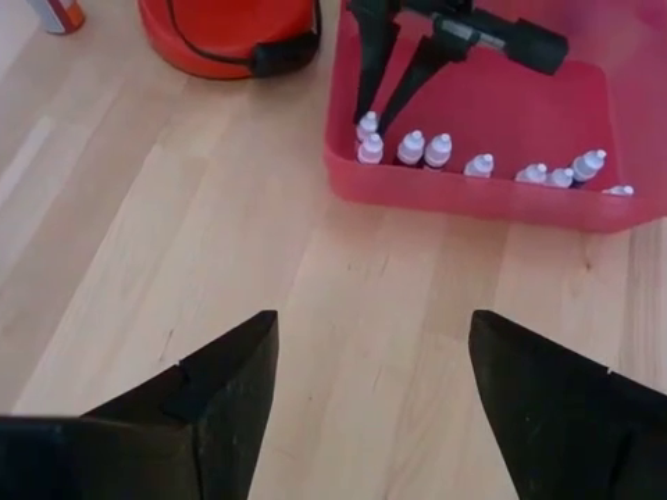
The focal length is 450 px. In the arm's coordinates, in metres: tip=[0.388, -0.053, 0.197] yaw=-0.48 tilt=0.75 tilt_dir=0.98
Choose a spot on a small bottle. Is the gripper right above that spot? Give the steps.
Small bottle: at (437, 157)
Where the gripper would land: (307, 402)
Gap right in the image ≈ 0.086 m
Gap up in the image ≈ 0.163 m
Image right, in the arm's axes = (cos(yaw), sin(yaw)) = (cos(-0.48), sin(-0.48)) = (0.887, -0.462)
Image up, in the arm's axes = (-sin(yaw), cos(yaw)) = (0.462, 0.887)
Move = gap right × image right + gap up × image up = 0.086 × (0.887, -0.462) + 0.163 × (0.462, 0.887) = (0.152, 0.105) m
New position = tip + move = (0.388, -0.053) + (0.152, 0.105) = (0.540, 0.052) m
Distance to move = √(0.152² + 0.105²) = 0.185 m
Lined up (within 0.02 m)? 0.185 ≥ 0.02, so no
